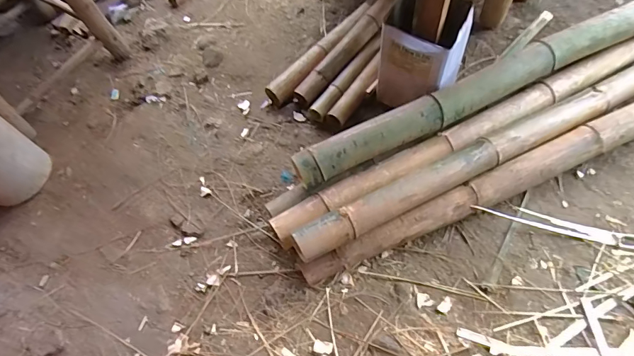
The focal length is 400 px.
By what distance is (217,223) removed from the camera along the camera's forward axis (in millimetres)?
1363

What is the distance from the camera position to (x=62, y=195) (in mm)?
1509

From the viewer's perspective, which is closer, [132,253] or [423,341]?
[423,341]

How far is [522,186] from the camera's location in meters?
1.299

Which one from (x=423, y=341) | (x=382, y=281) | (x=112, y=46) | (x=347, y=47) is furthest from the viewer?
(x=112, y=46)

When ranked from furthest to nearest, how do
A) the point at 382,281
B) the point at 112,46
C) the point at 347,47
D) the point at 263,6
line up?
1. the point at 263,6
2. the point at 112,46
3. the point at 347,47
4. the point at 382,281

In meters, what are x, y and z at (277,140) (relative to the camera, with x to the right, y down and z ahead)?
(-0.149, -0.141, 1.526)

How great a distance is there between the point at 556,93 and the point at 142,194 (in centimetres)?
152.1

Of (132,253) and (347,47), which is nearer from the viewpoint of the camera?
(132,253)

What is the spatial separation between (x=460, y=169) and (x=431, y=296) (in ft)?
1.286

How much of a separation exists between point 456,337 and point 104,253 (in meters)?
1.162

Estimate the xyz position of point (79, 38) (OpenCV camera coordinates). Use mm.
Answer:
(-1186, -695, 2064)

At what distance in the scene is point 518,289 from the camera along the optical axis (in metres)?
1.161

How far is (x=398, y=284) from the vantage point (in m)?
1.198

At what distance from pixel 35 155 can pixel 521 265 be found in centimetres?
173.6

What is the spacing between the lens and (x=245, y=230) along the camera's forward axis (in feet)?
4.413

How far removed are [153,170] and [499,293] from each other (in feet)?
4.137

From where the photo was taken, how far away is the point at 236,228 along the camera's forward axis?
4.431 ft

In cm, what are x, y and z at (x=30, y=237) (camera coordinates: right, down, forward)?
(-101.4, 21.3, 143.2)

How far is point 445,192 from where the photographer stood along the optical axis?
48.03 inches

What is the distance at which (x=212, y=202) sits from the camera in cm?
140.9

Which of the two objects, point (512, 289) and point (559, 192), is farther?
point (559, 192)

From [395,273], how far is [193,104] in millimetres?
1078
